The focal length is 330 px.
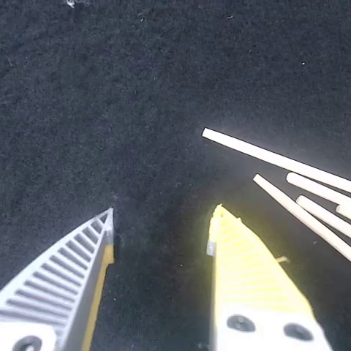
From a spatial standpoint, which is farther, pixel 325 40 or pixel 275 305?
pixel 325 40

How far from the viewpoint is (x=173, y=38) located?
0.183 metres

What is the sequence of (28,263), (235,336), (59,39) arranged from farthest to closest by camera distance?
1. (59,39)
2. (28,263)
3. (235,336)

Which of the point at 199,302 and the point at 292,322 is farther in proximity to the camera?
the point at 199,302

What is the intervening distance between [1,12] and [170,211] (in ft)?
0.458

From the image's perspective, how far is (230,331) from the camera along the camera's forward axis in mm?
74

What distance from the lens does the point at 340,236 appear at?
0.174 m

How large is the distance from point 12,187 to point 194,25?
0.426 ft

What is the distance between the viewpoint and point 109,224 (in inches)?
4.77

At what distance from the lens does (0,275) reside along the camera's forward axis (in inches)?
5.91

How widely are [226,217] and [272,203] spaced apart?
54mm

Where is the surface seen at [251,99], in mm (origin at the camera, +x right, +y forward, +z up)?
(41, 182, 41)

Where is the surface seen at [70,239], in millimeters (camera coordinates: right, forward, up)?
(-34, 107, -21)

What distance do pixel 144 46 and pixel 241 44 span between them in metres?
0.054

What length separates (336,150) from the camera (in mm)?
183

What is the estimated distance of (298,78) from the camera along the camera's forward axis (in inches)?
7.42

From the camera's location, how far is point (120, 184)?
0.165 metres

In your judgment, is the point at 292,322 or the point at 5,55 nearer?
the point at 292,322

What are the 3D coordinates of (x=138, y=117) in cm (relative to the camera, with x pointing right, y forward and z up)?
(-1.9, 17.2, 3.0)

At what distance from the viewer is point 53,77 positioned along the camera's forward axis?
0.558 feet

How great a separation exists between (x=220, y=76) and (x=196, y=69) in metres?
0.014

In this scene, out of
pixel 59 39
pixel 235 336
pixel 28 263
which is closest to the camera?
pixel 235 336

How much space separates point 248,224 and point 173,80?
3.33 inches
